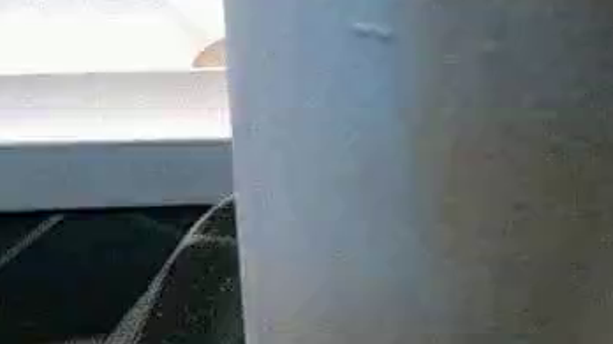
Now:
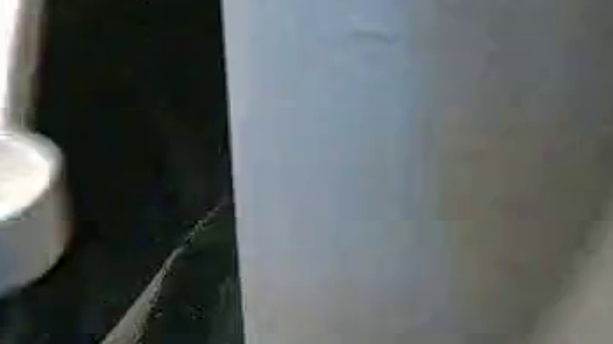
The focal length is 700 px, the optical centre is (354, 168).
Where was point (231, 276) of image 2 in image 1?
on the gripper
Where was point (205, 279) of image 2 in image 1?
on the gripper
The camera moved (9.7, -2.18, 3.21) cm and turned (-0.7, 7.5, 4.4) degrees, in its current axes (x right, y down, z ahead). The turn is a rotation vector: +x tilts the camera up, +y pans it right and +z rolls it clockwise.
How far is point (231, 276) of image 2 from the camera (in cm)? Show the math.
Same point in image 1: it moves with the camera, so can't triangulate
Estimated depth ≈ 7.8 cm
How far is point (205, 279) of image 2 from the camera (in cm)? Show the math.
Same point in image 1: it moves with the camera, so can't triangulate
Estimated depth ≈ 7.7 cm
